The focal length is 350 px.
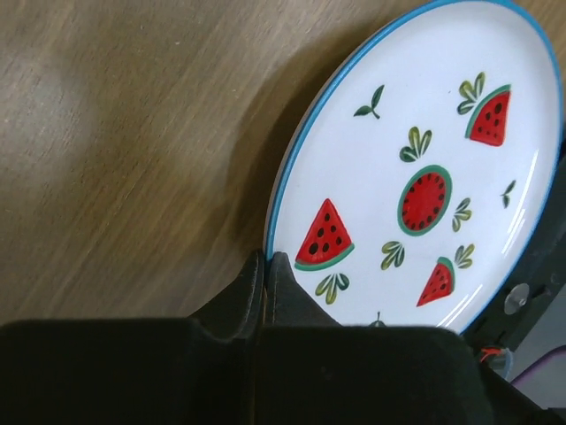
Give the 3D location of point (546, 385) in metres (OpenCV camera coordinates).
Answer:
(0.291, 0.187, 0.381)

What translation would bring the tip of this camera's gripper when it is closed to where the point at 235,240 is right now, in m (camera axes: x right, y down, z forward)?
(-0.017, -0.008, 0.012)

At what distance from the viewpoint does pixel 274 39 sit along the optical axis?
137mm

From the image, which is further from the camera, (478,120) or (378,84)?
(478,120)

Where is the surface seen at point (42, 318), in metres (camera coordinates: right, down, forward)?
(-0.097, 0.041, 0.137)

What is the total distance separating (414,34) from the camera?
0.145 meters

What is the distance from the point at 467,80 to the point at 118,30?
0.515 ft

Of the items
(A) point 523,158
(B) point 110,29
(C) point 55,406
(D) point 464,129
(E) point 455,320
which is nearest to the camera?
(C) point 55,406

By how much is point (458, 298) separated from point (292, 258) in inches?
5.85

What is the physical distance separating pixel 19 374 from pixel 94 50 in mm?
115

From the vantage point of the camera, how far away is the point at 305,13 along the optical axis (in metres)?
0.139

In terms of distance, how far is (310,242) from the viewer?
16.4cm

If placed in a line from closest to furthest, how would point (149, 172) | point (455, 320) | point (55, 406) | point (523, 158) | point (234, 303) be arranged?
point (55, 406) < point (234, 303) < point (149, 172) < point (523, 158) < point (455, 320)

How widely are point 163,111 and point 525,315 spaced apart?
13.53 inches

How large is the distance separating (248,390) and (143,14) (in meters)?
0.121

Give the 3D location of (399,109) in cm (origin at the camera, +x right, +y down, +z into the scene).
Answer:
(5.3, -5.0, 16.2)

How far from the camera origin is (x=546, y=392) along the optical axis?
38.4 cm

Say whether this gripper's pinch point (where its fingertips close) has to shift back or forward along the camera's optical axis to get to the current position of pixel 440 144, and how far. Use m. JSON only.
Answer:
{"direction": "forward", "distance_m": 0.034}

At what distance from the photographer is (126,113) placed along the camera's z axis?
12.4 cm

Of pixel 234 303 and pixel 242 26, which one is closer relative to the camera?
pixel 234 303

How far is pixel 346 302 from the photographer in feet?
0.626

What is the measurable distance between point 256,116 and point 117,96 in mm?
53

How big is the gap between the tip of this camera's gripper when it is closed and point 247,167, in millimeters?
41

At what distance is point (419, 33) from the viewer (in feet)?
0.479

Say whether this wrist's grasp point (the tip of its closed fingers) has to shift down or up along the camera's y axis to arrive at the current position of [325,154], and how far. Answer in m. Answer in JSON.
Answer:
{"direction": "up", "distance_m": 0.046}

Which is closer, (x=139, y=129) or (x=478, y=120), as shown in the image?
(x=139, y=129)

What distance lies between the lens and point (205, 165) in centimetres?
14.3
